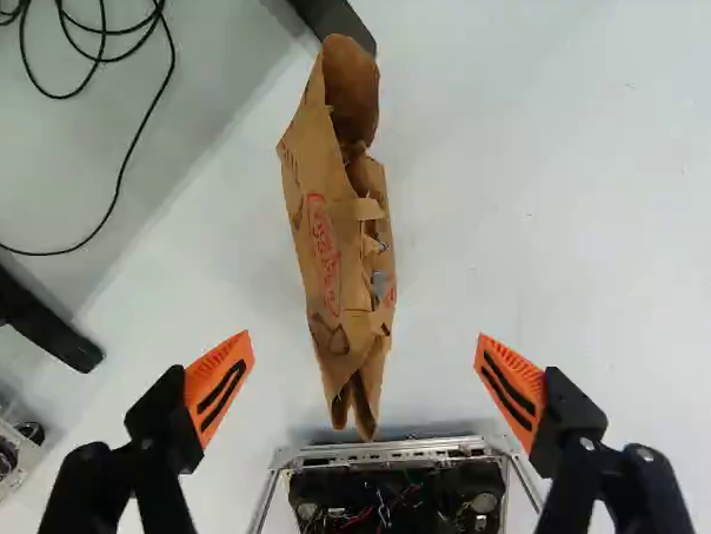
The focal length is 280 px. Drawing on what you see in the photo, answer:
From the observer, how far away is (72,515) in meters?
0.08

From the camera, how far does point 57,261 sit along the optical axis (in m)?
0.63

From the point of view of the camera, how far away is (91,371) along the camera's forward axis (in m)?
0.70

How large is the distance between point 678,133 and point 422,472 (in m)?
0.85

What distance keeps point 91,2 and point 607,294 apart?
1.15 meters

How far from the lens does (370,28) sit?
497 millimetres

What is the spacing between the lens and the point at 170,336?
2.175ft

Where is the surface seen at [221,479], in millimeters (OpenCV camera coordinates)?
(-376, 596, 763)

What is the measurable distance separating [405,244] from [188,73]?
0.51m

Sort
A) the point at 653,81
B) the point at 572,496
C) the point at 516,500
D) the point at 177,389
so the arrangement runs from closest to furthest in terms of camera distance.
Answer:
the point at 572,496
the point at 177,389
the point at 653,81
the point at 516,500

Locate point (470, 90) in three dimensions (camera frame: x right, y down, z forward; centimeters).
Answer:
(20.4, -31.3, 50.9)

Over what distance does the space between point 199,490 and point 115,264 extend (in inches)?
26.46

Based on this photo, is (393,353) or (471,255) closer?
(471,255)

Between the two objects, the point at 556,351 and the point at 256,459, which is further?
the point at 256,459

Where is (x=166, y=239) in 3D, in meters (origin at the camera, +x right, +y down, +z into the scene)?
(-0.401, -0.056, 0.608)

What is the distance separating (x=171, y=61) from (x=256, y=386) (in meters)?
0.69

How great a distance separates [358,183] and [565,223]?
19.69 inches

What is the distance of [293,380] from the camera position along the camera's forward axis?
0.67 meters

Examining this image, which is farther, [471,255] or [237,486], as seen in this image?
[237,486]

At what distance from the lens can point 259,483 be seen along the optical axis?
29.87 inches

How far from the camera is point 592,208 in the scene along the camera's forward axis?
54.3 cm

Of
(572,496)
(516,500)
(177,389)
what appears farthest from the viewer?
(516,500)

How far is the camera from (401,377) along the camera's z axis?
655 millimetres
